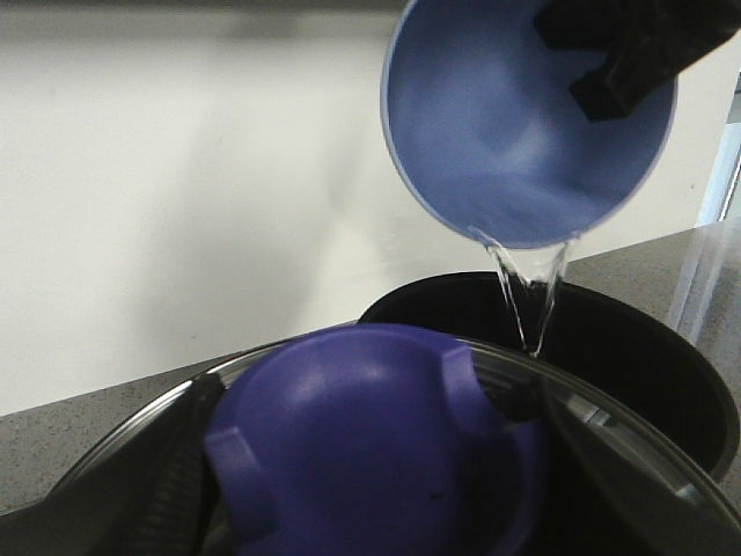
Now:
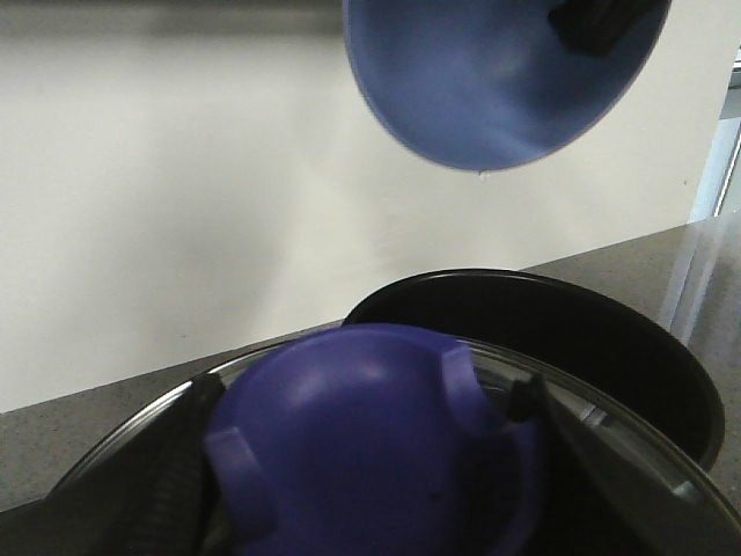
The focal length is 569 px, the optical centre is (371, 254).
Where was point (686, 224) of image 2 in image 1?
[692, 228]
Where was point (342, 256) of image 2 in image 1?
[350, 259]
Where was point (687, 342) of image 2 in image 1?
[695, 344]
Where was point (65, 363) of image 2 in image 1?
[77, 363]
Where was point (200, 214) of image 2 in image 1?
[212, 217]
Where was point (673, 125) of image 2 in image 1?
[680, 129]
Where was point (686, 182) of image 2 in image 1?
[693, 186]
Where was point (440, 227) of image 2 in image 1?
[448, 230]
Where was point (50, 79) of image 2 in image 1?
[66, 82]
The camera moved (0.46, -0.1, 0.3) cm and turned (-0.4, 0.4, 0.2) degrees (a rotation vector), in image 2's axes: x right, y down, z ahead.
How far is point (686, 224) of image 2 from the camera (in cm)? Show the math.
In image 1: (692, 228)
Lens distortion: small
With the camera's turn undone = (692, 228) rotated by (0.4, -0.4, -0.2) degrees = (687, 223)
Shift in x = 687 − 686 = 1 px, too small to triangulate
Depth by eye ≈ 77.1 cm
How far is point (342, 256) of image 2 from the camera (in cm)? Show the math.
In image 1: (350, 259)
Lens distortion: small
With the camera's turn undone = (350, 259) rotated by (0.4, -0.4, -0.2) degrees = (346, 255)
Shift in x = 346 − 342 = 4 px, too small to triangulate
Depth by eye ≈ 51.7 cm
